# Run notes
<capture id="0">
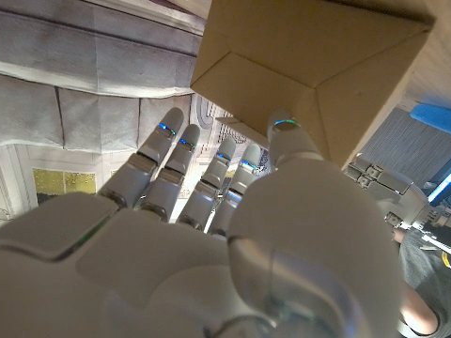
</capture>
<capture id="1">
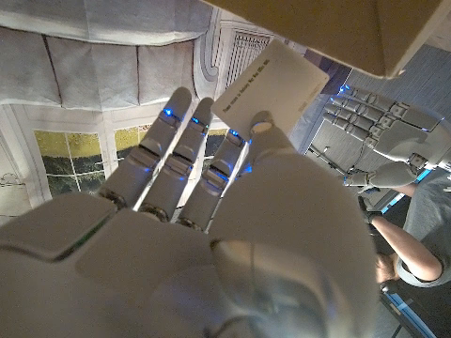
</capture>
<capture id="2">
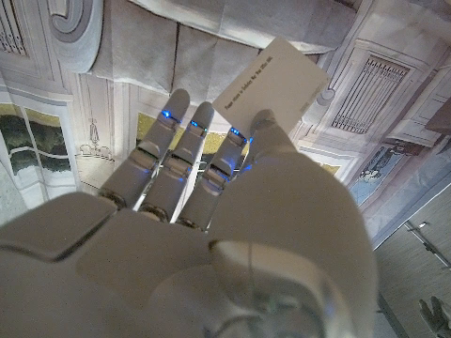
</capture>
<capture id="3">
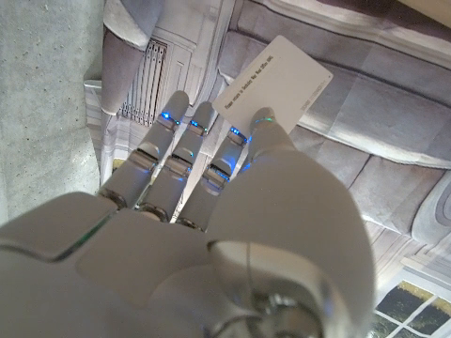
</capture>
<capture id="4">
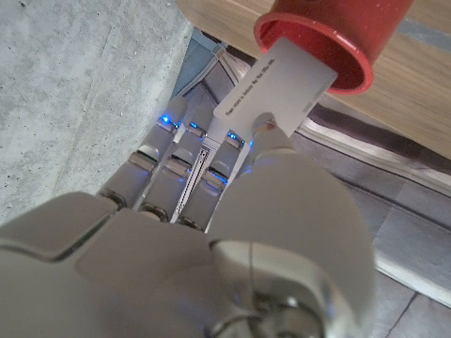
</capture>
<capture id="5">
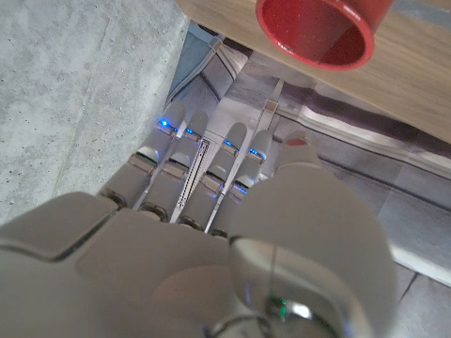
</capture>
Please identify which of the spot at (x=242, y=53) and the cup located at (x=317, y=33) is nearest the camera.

cup located at (x=317, y=33)

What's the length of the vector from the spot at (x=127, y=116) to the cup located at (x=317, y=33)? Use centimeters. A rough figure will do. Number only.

47

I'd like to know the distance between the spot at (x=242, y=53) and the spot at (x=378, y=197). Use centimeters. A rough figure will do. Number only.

40

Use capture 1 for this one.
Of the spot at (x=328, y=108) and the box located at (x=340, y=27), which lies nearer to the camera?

box located at (x=340, y=27)

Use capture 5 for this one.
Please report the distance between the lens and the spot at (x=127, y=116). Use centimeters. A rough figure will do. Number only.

53

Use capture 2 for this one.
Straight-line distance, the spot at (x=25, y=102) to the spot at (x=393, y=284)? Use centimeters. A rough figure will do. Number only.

252

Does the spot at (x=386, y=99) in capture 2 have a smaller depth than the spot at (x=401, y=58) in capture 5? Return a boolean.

false

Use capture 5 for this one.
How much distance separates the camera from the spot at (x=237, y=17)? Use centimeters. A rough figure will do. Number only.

39

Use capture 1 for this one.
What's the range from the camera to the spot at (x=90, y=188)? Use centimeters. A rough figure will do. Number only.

66

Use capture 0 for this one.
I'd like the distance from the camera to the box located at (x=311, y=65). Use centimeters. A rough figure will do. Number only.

13

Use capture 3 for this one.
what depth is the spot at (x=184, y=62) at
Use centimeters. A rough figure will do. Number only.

47

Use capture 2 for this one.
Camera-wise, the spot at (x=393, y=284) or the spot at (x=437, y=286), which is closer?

spot at (x=437, y=286)

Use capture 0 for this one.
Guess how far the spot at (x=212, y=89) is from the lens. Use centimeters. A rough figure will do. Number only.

18

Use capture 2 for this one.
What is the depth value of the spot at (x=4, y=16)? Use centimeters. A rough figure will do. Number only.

40

